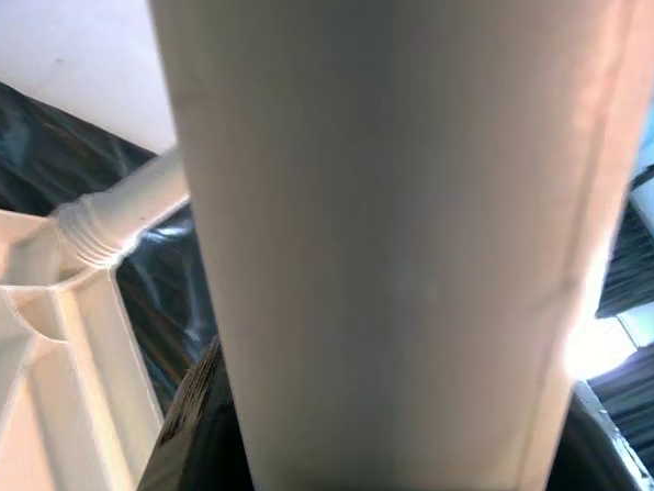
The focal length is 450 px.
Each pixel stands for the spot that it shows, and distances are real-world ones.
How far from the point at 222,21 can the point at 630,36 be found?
0.037 meters

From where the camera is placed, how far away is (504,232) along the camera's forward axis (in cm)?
4.3

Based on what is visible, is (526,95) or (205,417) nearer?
(526,95)

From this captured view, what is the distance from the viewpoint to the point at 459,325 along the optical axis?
0.155 ft

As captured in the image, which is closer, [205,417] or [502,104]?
[502,104]

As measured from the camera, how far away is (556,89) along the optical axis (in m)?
0.039

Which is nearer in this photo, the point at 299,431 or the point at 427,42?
the point at 427,42

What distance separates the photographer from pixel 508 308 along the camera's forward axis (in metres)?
0.047

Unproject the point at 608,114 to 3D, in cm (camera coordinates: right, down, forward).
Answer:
(2.7, -1.2, 4.2)

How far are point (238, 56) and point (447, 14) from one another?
19 millimetres

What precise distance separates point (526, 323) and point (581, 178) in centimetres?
1.6

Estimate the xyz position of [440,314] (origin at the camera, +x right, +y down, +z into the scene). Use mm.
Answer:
(12, 7, 47)

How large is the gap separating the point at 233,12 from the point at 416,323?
35mm

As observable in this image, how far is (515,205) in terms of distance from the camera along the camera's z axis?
4.2cm

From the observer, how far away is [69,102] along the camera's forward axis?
16.92 inches

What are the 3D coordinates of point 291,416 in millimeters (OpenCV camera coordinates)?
(-5, 22, 58)

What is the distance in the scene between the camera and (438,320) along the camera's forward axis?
0.154 ft

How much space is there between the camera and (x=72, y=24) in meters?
0.374

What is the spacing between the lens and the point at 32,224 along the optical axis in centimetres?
31.5

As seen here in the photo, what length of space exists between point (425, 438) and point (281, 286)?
2.6 centimetres
